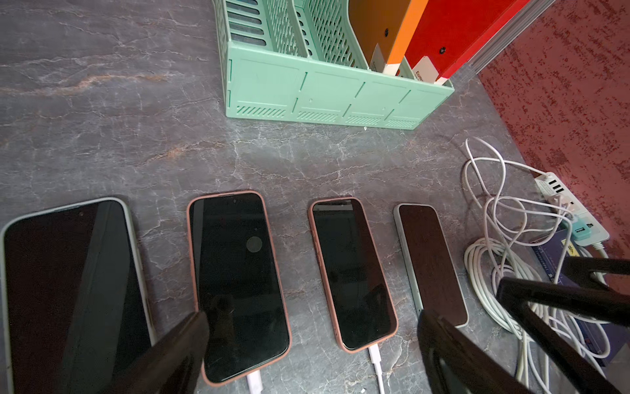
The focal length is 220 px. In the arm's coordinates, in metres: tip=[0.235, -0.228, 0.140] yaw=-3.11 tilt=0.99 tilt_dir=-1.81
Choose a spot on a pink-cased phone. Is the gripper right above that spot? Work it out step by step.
Pink-cased phone: pixel (243, 192)
Going straight down, the gripper lands at: (261, 317)
Error right in the image ≈ -0.030 m
Error up in the image ≈ 0.111 m
Image right, in the arm's axes = (cos(yaw), sin(yaw)) = (cos(-3.11), sin(-3.11)) = (-1.000, -0.032)
Image up, in the arm's axes = (-sin(yaw), cos(yaw)) = (0.032, -1.000)
Move = error right × image right + error up × image up = -0.030 × (-1.000, -0.032) + 0.111 × (0.032, -1.000) = (0.034, -0.110) m
New position = tip + move = (0.235, -0.228) + (0.034, -0.110) = (0.269, -0.338) m
Distance to move = √(0.034² + (-0.110)²) = 0.115 m
Lined up (within 0.02 m)? 0.115 ≥ 0.02, so no
